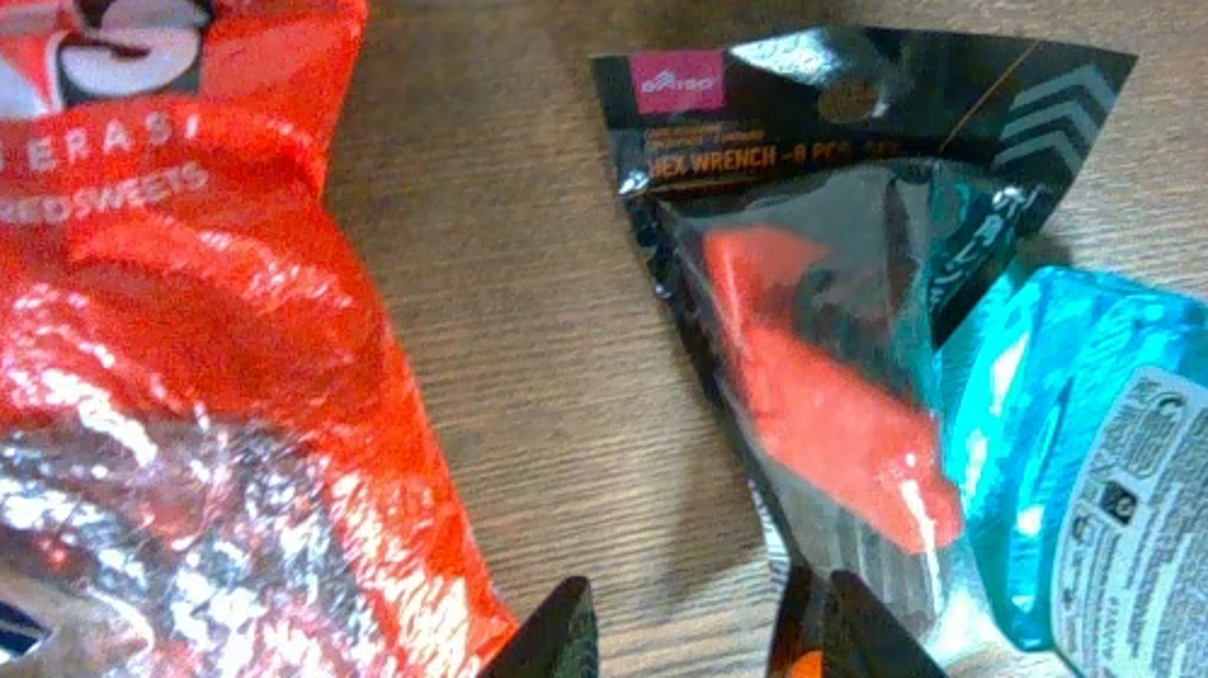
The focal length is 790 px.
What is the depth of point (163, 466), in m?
0.102
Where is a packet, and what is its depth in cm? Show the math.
Location: (846, 158)
Opposite edges: (855, 28), (975, 641)
Apparent size = √((975 - 855)² + (641 - 28)²) = 625 px
Physical size ≈ 10.8 cm
Depth = focal length · physical size / apparent size = 790 · 10.8 / 625 = 13.7 cm
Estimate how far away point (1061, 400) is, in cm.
14.2
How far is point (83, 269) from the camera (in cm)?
9.2
